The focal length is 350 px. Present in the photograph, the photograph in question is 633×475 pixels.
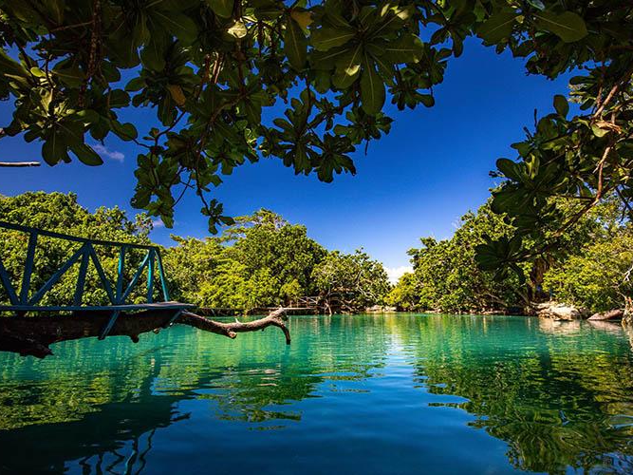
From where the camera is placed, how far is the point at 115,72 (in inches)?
89.0

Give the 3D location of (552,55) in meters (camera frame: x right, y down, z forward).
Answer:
(1.95, -1.50, 2.74)

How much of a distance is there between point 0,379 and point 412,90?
10276 millimetres

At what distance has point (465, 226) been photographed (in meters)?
36.3

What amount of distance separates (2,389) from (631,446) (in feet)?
32.3

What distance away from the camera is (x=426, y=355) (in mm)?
9883

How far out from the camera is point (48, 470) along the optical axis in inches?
131

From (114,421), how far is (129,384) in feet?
9.30

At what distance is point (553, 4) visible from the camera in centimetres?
164

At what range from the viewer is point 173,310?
6.71 m

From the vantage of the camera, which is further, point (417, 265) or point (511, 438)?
point (417, 265)

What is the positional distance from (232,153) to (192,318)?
18.0 ft

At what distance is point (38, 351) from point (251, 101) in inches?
162

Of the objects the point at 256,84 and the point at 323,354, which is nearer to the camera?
the point at 256,84

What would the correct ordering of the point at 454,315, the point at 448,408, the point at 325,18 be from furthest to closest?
the point at 454,315
the point at 448,408
the point at 325,18

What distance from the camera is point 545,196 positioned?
2.62m

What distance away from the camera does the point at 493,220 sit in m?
32.7

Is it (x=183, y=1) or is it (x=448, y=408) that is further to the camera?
(x=448, y=408)

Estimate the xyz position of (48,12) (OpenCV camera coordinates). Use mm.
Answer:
(-1260, -1062, 1717)

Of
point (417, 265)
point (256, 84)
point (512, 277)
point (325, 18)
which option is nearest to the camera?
point (325, 18)

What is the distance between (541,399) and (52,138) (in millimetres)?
6576

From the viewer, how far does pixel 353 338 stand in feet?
50.5

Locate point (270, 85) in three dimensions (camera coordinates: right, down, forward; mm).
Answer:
(-396, -1340, 3095)
